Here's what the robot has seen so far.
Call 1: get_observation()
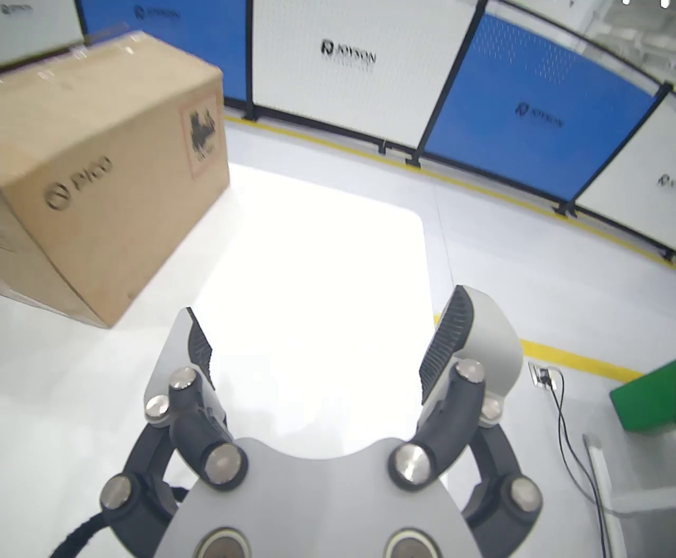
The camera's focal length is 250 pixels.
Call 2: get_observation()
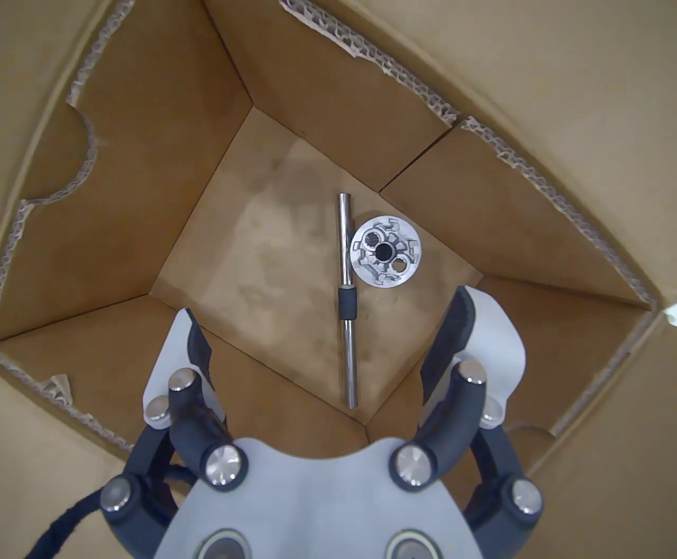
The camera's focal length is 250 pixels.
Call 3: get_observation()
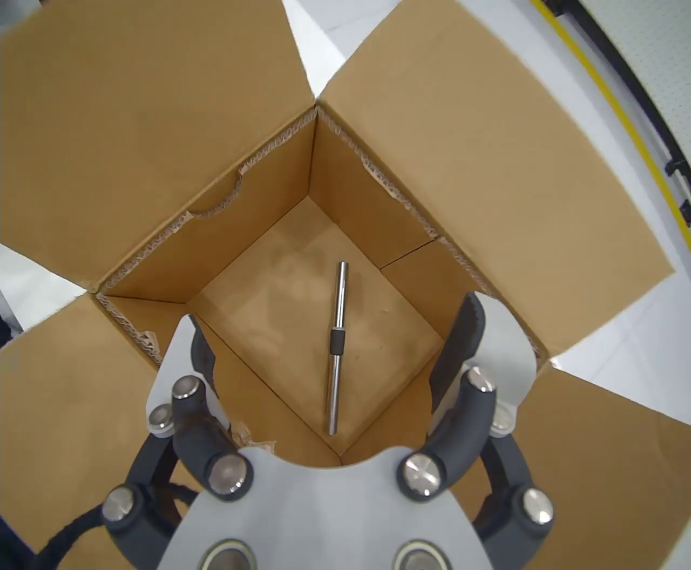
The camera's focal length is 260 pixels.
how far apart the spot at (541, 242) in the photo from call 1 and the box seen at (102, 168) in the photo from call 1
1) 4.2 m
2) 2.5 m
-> 2
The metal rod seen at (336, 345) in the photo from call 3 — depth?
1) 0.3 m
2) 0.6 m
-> 1
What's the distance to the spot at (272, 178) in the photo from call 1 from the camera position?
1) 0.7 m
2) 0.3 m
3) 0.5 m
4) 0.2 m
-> 3
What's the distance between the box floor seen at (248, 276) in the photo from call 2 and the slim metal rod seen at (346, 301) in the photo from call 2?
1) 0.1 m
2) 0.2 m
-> 1
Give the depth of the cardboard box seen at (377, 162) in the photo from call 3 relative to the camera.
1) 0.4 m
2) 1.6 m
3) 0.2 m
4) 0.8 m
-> 3
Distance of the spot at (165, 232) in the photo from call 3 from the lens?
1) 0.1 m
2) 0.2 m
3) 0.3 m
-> 2
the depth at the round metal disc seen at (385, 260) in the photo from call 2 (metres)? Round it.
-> 0.2 m
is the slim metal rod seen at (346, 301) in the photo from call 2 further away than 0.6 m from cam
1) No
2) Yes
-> 1
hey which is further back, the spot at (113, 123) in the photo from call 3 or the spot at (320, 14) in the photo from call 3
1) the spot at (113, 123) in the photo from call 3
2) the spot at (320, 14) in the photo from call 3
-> 2
